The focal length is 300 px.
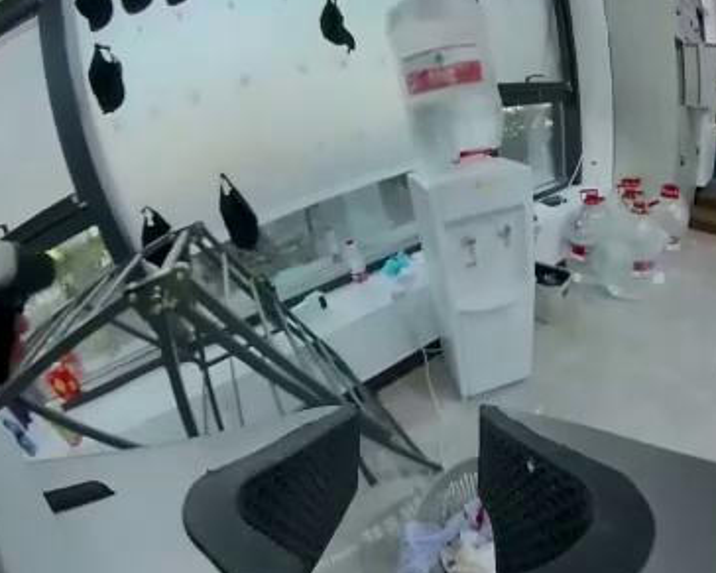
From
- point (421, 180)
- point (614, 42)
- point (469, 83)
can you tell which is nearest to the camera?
point (469, 83)

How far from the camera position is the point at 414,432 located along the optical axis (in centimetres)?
103.3

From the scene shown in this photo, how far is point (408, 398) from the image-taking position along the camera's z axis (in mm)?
1170

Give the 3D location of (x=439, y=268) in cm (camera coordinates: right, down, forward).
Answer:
(23.6, -5.1, 84.0)

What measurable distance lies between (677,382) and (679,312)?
0.485m

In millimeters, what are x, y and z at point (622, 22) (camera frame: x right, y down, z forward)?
(1471, -1554, 914)

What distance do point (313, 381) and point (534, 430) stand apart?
517 mm

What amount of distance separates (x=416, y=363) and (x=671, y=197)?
1636 mm

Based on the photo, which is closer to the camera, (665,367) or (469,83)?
(469,83)

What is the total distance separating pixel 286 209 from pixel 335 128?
1.287 feet

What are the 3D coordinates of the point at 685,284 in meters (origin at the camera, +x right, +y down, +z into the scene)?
(1.781, 0.025, 1.047)

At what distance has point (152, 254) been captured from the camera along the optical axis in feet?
2.427

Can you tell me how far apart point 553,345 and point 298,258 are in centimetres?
119.3

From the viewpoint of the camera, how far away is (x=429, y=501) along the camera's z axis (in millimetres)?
596

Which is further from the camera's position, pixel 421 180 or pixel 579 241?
pixel 579 241

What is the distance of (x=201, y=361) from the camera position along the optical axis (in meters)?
0.858

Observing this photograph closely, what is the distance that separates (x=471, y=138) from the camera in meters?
0.662

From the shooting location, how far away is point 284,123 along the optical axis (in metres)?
1.076

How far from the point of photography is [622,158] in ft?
4.380

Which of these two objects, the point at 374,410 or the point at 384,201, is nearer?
the point at 374,410

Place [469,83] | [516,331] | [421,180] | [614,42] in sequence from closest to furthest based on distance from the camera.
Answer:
[469,83], [421,180], [516,331], [614,42]

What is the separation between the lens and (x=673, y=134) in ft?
3.234

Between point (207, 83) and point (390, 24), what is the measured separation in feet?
2.344
